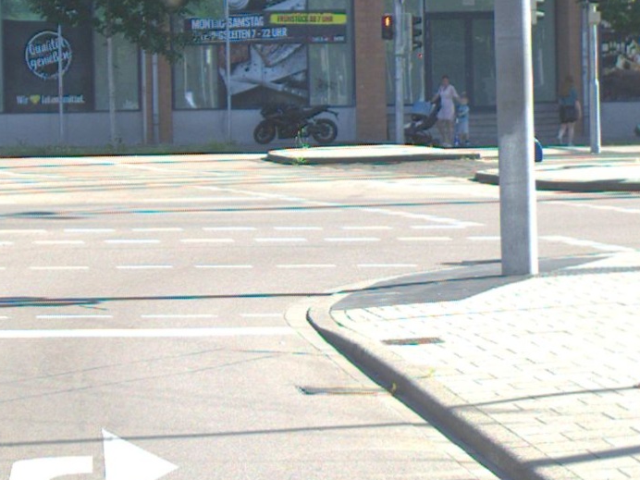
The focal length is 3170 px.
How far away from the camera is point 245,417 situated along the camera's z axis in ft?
50.2

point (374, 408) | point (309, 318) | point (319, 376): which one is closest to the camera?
point (374, 408)

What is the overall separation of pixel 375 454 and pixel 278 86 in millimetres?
65535

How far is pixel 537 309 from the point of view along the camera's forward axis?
21.2 m

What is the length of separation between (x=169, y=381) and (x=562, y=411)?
10.1 ft

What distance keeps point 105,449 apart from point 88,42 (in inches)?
2569

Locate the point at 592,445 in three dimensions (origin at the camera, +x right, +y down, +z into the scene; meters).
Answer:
(1.15, 0.86, 13.49)

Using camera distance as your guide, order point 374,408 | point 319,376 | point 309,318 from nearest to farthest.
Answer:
point 374,408
point 319,376
point 309,318

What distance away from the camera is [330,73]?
79172 mm

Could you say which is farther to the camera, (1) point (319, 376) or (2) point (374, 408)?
(1) point (319, 376)

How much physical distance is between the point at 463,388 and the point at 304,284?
8.94 m

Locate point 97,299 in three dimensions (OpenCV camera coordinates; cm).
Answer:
(-163, 43, 2314)

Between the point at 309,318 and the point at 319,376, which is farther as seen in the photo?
the point at 309,318

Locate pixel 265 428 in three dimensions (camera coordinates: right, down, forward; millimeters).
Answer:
(-255, 876, 14855)

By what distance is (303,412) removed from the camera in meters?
15.5

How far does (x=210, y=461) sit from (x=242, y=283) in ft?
37.5

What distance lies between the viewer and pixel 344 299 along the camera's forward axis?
23.6m

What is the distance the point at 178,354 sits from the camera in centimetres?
1878

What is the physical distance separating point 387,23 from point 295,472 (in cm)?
6626

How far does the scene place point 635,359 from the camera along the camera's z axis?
1701 centimetres

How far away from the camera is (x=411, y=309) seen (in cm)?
2195

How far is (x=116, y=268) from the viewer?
2639cm
